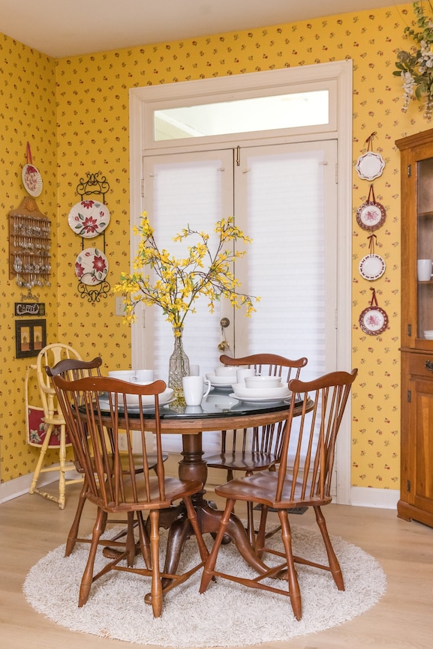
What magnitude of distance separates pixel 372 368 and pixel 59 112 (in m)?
2.73

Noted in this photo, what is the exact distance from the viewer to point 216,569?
293 cm

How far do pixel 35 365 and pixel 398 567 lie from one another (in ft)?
8.29

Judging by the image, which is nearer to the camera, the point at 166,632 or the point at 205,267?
the point at 166,632

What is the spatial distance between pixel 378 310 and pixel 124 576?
2061 millimetres

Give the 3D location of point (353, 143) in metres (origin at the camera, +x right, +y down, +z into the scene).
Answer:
(0.80, -1.06, 3.99)

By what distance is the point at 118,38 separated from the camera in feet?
14.1

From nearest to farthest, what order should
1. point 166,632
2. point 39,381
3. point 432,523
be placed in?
point 166,632, point 432,523, point 39,381

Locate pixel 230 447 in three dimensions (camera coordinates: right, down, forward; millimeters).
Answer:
(85, 776, 4249)

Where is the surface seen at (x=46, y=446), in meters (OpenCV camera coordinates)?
(-1.04, 0.75, 4.13)

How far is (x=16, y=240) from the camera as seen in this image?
4.23 metres

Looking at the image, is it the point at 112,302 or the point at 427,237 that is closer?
the point at 427,237

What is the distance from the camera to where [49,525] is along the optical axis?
3.58 meters

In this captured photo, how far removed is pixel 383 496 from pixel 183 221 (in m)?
2.09

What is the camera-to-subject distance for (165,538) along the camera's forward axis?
130 inches

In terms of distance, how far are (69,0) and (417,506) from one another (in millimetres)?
3328

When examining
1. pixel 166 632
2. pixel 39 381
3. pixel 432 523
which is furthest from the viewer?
pixel 39 381

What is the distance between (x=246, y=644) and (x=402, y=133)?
2857 millimetres

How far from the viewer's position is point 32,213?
4398mm

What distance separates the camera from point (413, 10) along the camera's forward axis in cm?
378

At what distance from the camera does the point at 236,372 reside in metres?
3.21

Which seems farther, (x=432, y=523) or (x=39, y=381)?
(x=39, y=381)

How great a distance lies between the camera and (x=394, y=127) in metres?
3.89
